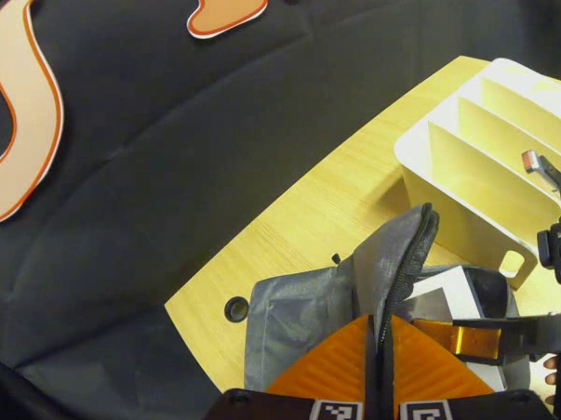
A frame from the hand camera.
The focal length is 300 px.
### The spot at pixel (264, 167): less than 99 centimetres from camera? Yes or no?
Yes.

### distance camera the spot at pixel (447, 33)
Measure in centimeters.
63.0 centimetres.

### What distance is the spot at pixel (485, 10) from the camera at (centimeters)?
55.5 centimetres.

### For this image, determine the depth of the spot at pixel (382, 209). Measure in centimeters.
53.7 centimetres.

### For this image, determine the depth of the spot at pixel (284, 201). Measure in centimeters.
64.7 centimetres.

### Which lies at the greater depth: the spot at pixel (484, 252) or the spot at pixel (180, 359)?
The spot at pixel (180, 359).

